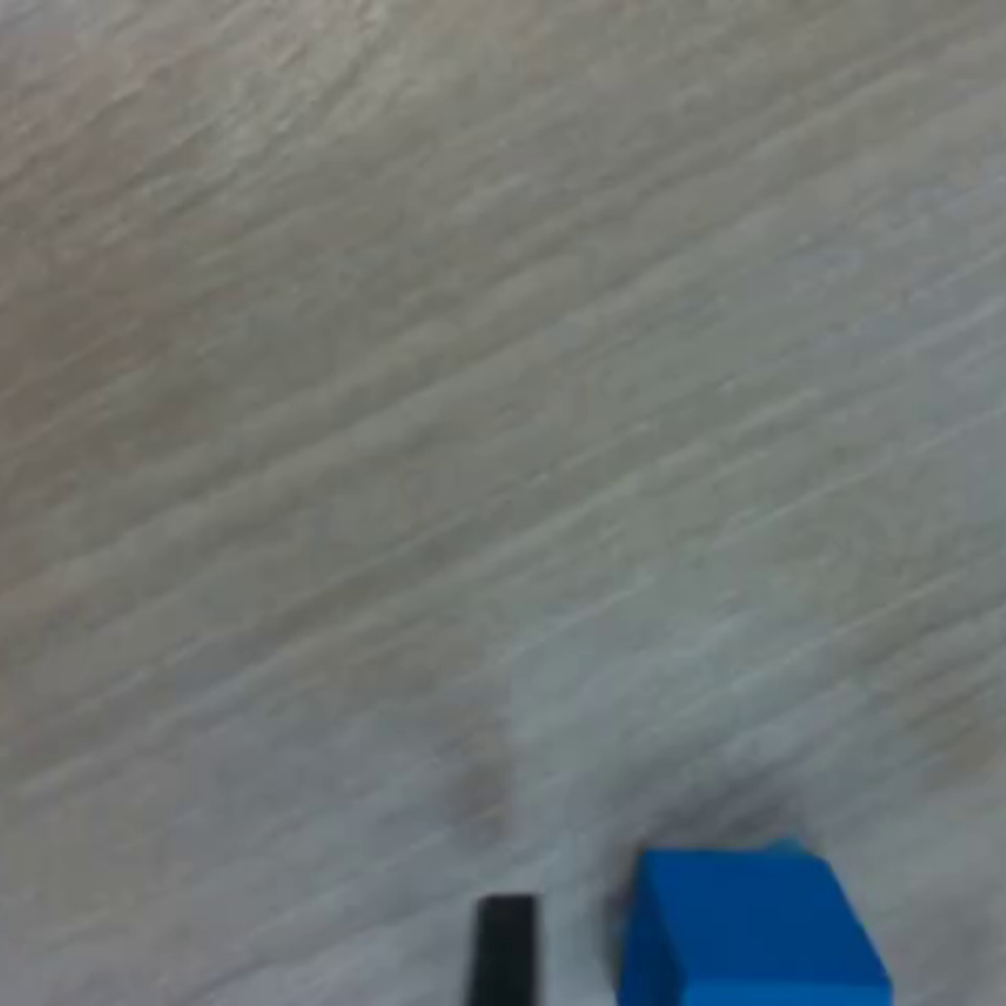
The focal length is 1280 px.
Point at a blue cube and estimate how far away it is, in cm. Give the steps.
Location: (730, 927)
Opposite edges: (629, 926), (862, 926)
Span in pixels = 862 − 629 = 233 px
True span ≈ 3.0 cm
Distance = focal length × true span / span in pixels = 1280 × 3.0 / 233 = 16.5 cm
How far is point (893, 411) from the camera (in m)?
0.153
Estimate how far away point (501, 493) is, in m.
0.150
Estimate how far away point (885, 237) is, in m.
0.146
